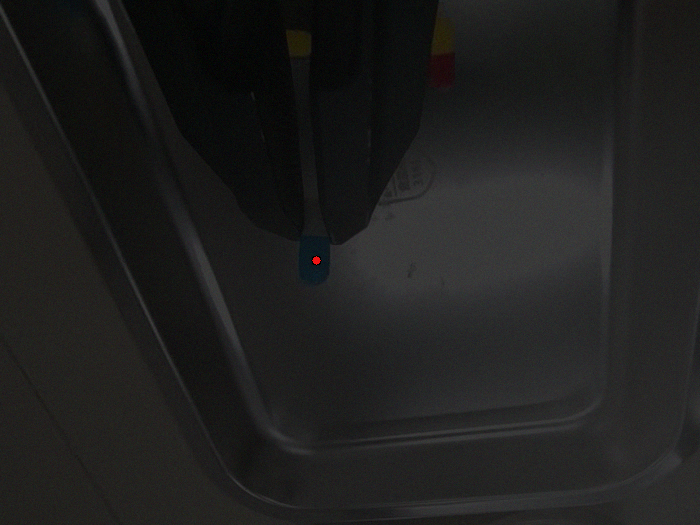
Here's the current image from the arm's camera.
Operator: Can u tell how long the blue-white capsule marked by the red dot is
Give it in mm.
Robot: 21 mm
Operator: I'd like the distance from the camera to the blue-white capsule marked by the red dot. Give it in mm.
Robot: 93 mm
